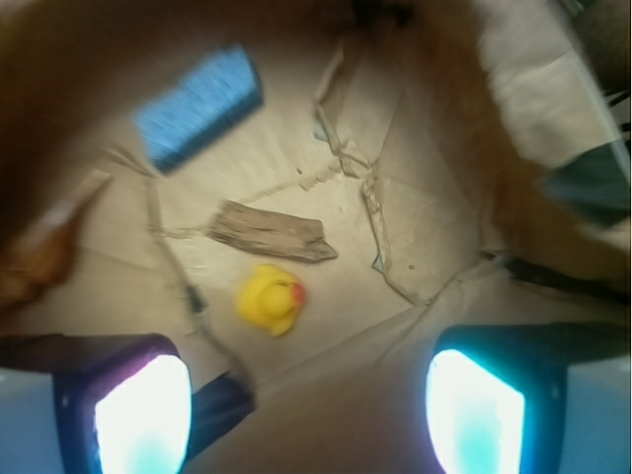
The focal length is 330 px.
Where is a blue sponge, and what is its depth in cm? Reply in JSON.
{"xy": [197, 107], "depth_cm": 15.9}
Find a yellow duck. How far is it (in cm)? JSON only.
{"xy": [271, 299], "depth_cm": 15.3}
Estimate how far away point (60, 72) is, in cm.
14.6
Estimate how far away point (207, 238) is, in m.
0.175
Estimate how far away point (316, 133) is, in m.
0.179
